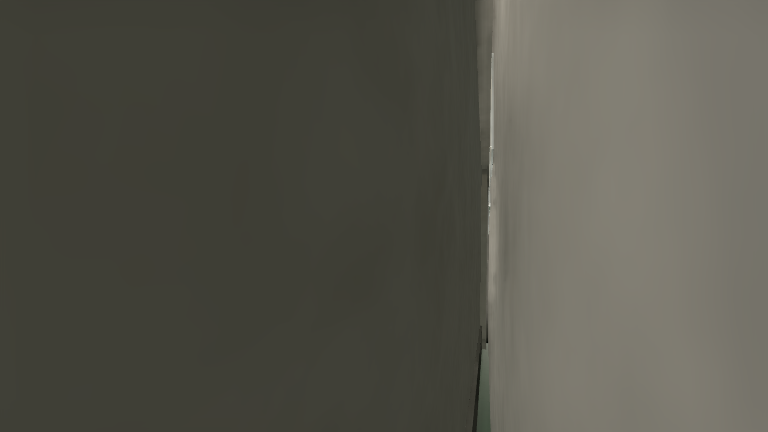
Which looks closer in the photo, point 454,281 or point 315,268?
point 315,268

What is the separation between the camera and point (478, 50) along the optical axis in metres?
3.791

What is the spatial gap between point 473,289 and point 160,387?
344.1 centimetres

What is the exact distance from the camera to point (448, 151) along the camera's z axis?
1.079 metres

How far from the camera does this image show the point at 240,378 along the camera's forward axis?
0.557 ft

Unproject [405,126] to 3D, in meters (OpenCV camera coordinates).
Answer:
(0.040, -0.168, 0.509)

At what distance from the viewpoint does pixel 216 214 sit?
0.506ft

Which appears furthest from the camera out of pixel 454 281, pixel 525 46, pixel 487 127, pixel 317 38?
pixel 487 127

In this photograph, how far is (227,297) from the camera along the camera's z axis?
0.161 meters

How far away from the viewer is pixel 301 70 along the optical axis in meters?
0.224

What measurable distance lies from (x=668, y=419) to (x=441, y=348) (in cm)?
94.1

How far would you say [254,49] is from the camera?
0.586ft

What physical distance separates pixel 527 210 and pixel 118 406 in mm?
440

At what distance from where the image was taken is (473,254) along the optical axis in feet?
10.515

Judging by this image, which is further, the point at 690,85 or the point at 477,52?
the point at 477,52

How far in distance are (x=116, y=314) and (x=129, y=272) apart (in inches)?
0.68

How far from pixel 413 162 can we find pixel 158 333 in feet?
1.637

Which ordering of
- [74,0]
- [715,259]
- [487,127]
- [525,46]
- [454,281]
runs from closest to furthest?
1. [715,259]
2. [74,0]
3. [525,46]
4. [454,281]
5. [487,127]

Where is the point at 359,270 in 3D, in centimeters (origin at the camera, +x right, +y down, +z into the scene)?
(-3.0, 6.6, 32.8)

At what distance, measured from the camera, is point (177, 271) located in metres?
0.135

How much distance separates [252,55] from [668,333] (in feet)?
0.808

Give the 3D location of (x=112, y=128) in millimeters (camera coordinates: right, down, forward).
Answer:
(-111, -36, 111)

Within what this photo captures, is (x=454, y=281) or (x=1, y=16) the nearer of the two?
(x=1, y=16)
